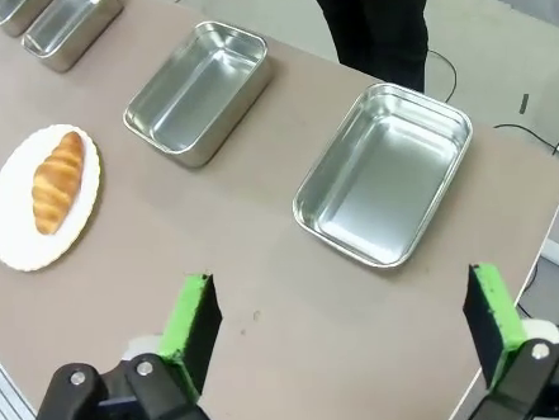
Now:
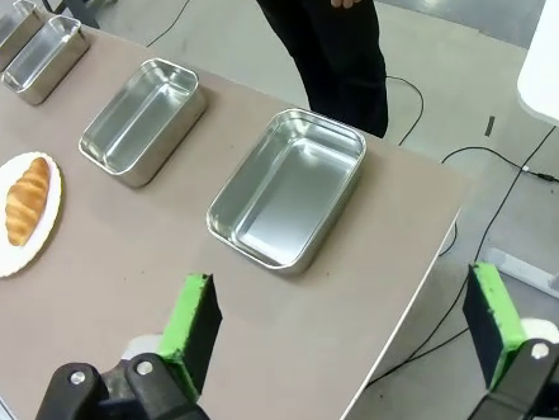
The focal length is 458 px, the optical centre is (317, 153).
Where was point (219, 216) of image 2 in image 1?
[304, 204]
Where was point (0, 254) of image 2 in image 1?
[27, 244]
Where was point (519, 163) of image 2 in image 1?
[553, 142]
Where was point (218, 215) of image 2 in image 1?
[303, 202]
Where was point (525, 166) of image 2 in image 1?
out of view
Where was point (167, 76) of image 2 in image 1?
[223, 41]
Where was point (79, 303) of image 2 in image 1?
[127, 303]
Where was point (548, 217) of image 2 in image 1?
out of view
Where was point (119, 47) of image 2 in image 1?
[159, 9]
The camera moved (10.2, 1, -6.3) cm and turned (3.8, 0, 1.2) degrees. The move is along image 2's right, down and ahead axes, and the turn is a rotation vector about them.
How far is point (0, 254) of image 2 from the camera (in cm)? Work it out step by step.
In image 1: (27, 244)
Lens distortion: too large to triangulate
Depth by eye ≈ 59.0 cm
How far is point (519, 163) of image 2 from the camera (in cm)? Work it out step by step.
In image 1: (553, 142)
Lens distortion: too large to triangulate
Depth by eye ≈ 146.2 cm
